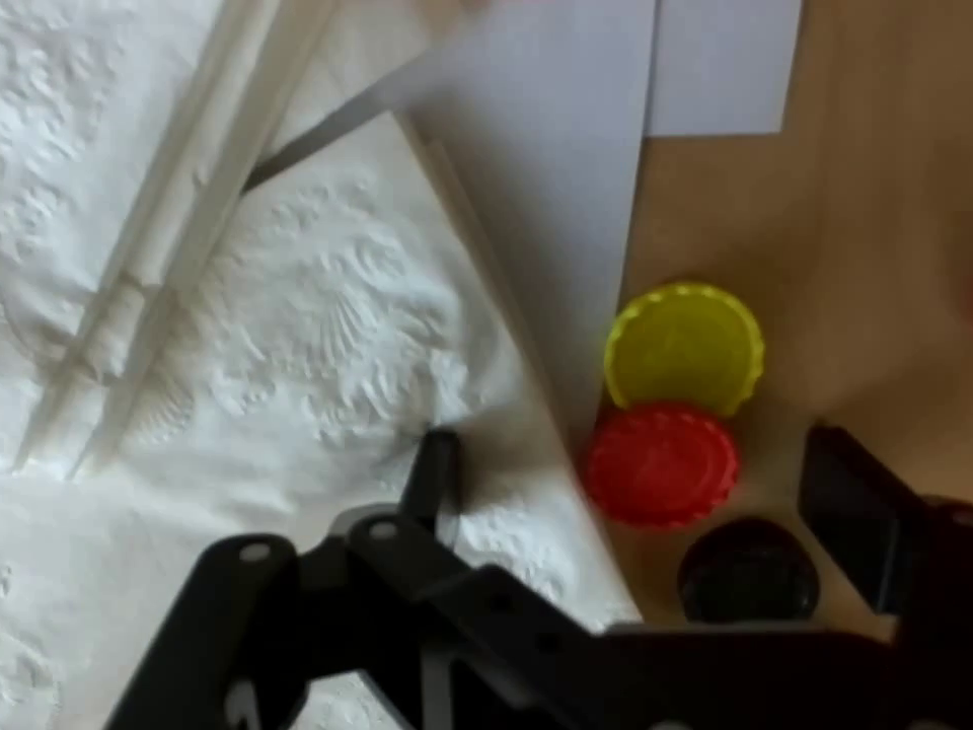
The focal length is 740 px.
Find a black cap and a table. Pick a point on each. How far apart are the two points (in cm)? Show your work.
Black cap: at (748, 570), depth ≈ 16.6 cm
Table: at (915, 123), depth ≈ 13.5 cm
Difference in the image plane ≈ 9.2 cm
Depth difference = 16.6 − 13.5 = 3.1 cm
Straight-line distance = √(difference in the image plane² + depth difference²) = √(9.2² + 3.1²) = 9.7 cm
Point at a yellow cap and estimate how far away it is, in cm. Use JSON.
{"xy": [685, 343], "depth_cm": 14.8}
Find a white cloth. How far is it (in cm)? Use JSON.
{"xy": [328, 345], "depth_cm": 14.0}
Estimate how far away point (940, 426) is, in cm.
15.8
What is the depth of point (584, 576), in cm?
16.2
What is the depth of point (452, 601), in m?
0.092
